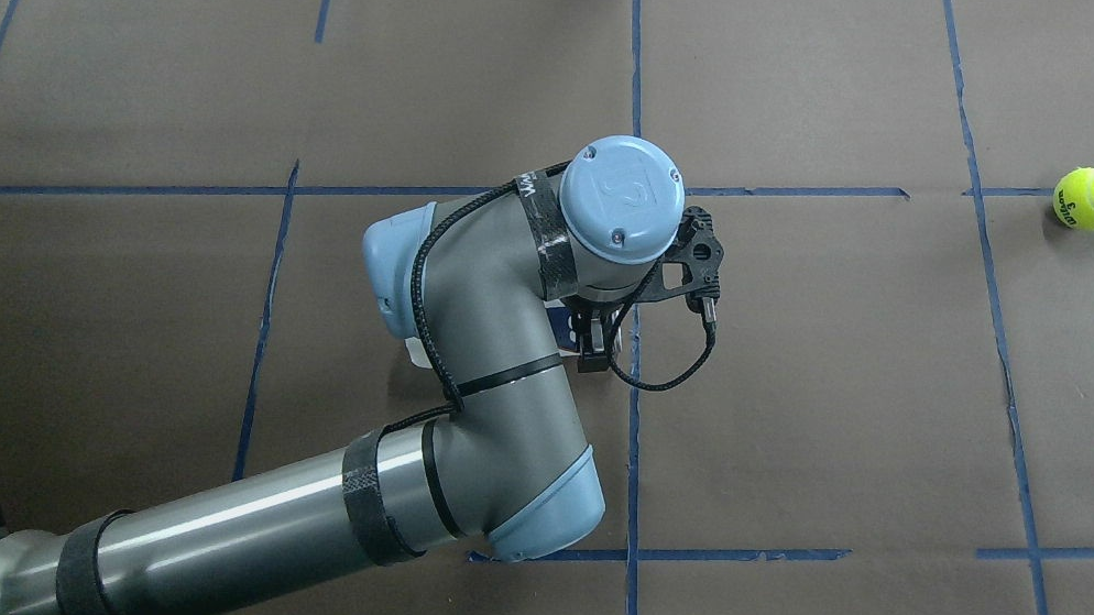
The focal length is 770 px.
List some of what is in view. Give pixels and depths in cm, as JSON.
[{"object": "yellow tennis ball", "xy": [1084, 198], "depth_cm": 83.6}]
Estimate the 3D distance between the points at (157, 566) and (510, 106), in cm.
63.5
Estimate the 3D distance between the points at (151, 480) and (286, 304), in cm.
21.5
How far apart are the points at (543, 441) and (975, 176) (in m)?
0.670
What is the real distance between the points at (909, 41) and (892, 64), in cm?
4.1
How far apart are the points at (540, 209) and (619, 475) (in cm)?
39.8
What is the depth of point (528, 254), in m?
0.460
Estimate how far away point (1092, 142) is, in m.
0.930
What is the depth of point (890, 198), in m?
0.894
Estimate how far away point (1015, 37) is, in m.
0.977
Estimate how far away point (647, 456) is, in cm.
79.0
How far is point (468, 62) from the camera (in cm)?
96.1
